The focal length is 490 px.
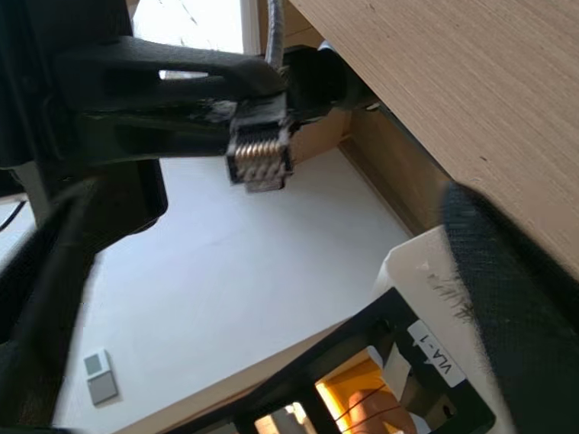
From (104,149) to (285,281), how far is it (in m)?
1.595

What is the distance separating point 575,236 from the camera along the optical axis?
0.257 meters

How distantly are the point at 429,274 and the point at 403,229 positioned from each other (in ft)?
5.140

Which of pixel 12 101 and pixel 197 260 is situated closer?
pixel 12 101

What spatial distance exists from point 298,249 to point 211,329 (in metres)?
0.422

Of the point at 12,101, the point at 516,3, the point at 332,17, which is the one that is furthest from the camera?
the point at 332,17

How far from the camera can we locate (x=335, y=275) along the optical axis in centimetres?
174.4

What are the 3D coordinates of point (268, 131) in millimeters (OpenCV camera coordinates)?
(-5, -21, 121)

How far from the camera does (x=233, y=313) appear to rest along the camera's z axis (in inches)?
65.16

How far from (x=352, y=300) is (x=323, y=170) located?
1.802 ft

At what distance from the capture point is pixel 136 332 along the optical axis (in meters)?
1.608

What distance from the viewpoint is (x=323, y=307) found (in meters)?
1.680

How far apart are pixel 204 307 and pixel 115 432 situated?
1.551 ft

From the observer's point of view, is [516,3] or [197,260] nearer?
[516,3]

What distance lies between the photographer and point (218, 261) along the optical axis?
1757mm

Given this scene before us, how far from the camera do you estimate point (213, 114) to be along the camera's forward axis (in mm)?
133

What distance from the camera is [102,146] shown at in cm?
15.1

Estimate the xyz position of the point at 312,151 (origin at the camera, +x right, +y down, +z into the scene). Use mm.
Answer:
(83, -261, 1991)

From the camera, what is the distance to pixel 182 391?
1516 mm

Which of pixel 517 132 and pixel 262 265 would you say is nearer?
pixel 517 132

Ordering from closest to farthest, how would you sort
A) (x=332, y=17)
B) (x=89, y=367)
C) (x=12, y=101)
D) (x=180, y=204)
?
1. (x=12, y=101)
2. (x=332, y=17)
3. (x=89, y=367)
4. (x=180, y=204)

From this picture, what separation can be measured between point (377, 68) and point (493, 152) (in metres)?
0.111

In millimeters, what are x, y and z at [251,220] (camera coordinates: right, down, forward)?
(-149, 14, 1846)
